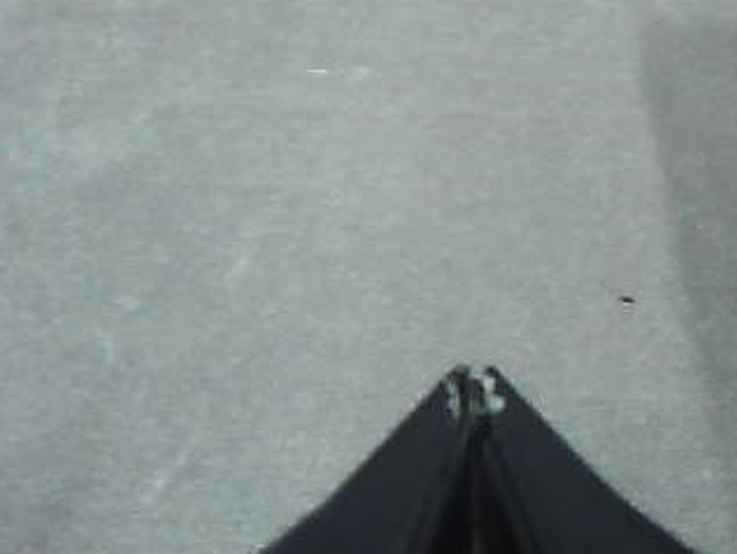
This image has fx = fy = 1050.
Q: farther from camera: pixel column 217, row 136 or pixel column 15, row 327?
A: Pixel column 217, row 136.
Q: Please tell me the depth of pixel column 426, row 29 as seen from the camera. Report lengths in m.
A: 0.419 m.
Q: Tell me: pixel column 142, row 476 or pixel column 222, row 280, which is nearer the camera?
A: Pixel column 142, row 476.
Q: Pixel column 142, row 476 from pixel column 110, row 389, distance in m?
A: 0.031 m.
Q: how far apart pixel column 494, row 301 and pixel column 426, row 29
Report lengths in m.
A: 0.161 m.
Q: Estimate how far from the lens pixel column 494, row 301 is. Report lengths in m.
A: 0.299 m.
